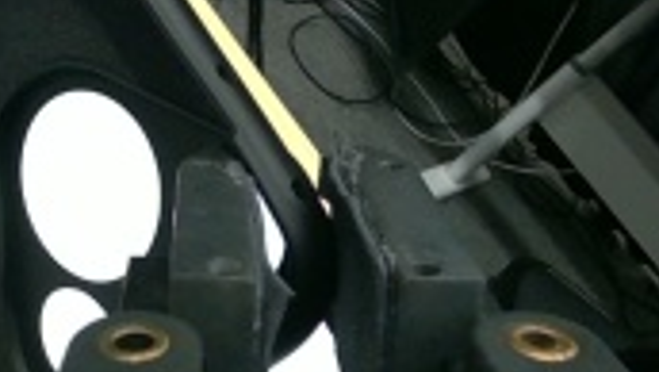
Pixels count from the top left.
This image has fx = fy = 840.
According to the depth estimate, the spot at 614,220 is 2.12 meters from the camera.
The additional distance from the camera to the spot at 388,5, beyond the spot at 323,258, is 1.93 meters.
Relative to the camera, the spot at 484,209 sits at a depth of 1.91 meters.
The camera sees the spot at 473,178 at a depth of 1.91 meters.
